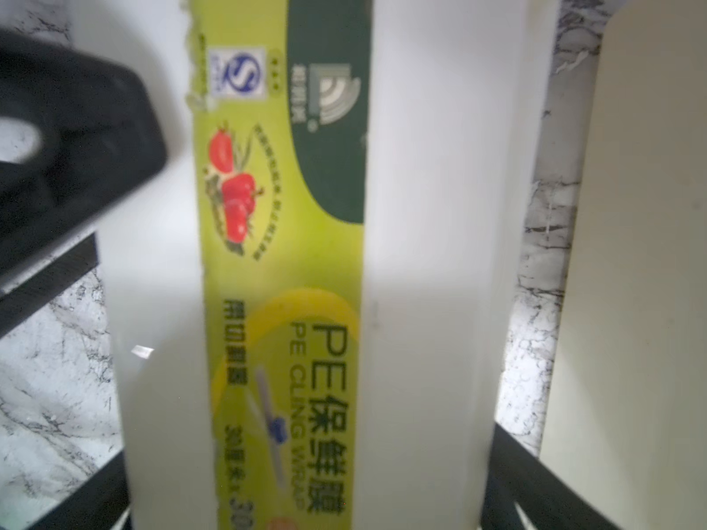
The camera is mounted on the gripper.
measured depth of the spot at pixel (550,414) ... 16cm
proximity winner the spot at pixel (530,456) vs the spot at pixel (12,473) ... the spot at pixel (530,456)
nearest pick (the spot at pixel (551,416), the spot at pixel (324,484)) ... the spot at pixel (324,484)
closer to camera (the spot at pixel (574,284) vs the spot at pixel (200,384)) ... the spot at pixel (200,384)
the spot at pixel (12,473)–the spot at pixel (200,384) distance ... 28cm
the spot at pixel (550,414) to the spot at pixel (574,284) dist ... 6cm
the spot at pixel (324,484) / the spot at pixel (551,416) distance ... 14cm
